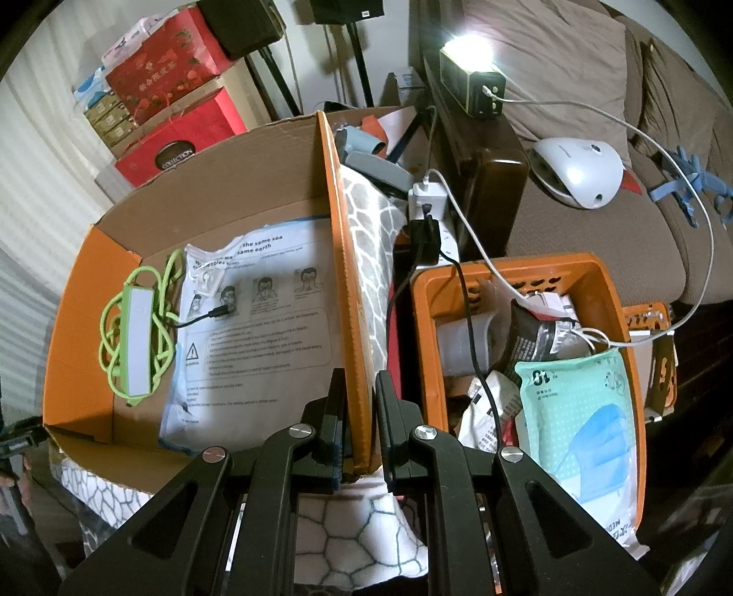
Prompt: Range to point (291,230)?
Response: Approximately 0.236 metres.

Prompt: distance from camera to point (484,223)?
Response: Approximately 0.359 metres.

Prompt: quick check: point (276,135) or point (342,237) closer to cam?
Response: Point (342,237).

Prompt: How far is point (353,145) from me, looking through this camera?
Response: Approximately 0.534 metres.

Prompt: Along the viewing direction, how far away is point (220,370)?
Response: Approximately 0.188 metres.

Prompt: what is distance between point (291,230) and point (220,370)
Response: Approximately 0.130 metres.

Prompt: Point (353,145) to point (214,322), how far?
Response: Approximately 0.493 metres.

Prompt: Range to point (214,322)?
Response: Approximately 0.207 metres.

